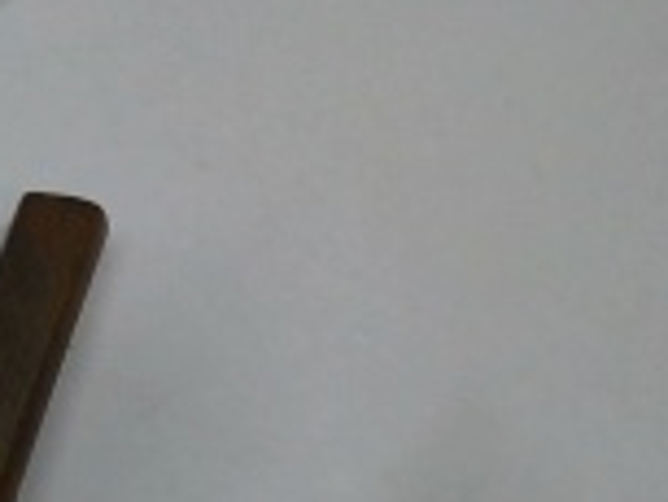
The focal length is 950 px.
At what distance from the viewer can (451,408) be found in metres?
0.163

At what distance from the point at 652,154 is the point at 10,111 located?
0.135 m

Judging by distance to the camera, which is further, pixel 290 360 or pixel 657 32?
pixel 657 32

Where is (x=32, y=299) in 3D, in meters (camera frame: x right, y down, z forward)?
(-0.048, 0.007, 0.147)

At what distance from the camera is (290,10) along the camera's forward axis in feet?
0.752

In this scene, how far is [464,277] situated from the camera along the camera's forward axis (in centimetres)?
18.4

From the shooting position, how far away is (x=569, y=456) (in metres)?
0.162

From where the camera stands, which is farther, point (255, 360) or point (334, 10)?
point (334, 10)

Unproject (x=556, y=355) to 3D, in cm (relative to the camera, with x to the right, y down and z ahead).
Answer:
(3.8, 1.9, 17.6)

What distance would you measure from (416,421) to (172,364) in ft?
0.135

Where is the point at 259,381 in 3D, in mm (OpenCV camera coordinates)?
(-13, 22, 158)

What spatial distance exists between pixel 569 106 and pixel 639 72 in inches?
0.98

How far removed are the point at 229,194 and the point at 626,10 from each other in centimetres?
12.3

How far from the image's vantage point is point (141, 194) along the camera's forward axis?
7.08 inches

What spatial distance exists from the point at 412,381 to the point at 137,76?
89 mm

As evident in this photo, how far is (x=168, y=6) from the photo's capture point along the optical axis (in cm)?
22.1

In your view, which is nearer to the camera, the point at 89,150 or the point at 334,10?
the point at 89,150

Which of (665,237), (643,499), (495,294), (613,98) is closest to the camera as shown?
(643,499)

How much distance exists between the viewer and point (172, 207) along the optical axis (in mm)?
179

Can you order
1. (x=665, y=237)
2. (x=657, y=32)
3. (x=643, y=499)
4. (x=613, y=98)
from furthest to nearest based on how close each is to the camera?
(x=657, y=32)
(x=613, y=98)
(x=665, y=237)
(x=643, y=499)

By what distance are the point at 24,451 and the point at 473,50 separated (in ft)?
0.480

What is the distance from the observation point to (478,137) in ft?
0.697

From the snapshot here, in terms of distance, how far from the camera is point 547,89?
8.98 inches
